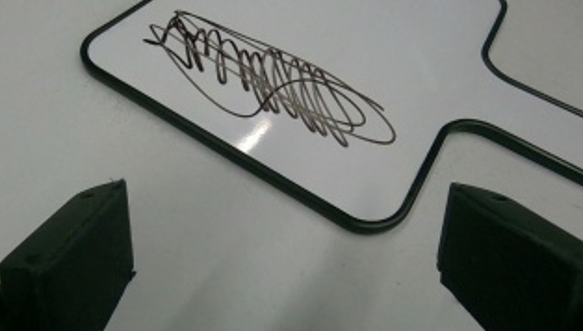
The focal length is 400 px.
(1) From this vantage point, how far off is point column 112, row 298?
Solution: Maybe 8.2 cm.
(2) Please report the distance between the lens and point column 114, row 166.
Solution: Its depth is about 15.3 cm.
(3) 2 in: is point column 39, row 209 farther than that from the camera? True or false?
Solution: true
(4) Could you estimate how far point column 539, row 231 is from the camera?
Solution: Approximately 7.6 cm.
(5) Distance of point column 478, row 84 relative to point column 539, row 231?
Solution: Best guess: 15.5 cm.
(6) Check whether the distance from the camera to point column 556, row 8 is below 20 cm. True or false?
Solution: false
